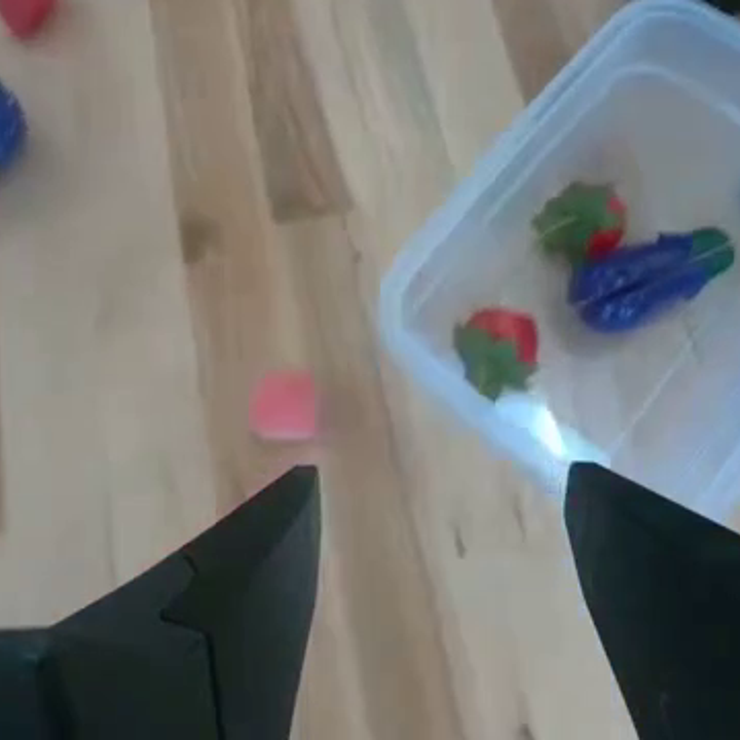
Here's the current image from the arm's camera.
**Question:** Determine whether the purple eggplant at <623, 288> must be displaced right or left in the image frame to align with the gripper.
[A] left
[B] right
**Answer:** A

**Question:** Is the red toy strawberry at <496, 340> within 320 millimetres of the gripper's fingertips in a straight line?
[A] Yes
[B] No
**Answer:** A

